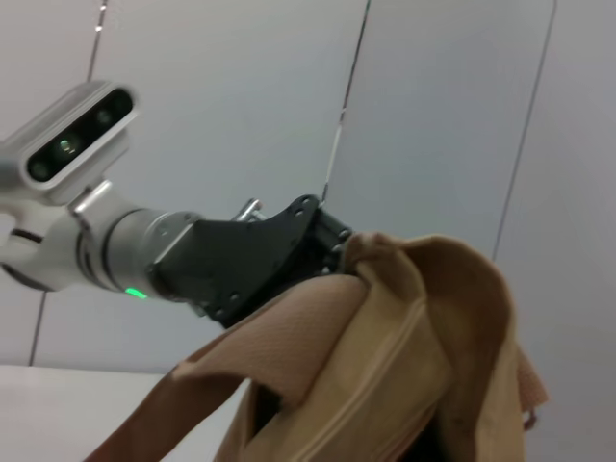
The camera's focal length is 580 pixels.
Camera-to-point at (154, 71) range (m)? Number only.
0.840
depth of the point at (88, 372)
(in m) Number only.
0.855
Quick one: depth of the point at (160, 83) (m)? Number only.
0.846
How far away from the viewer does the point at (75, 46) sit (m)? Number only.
0.792
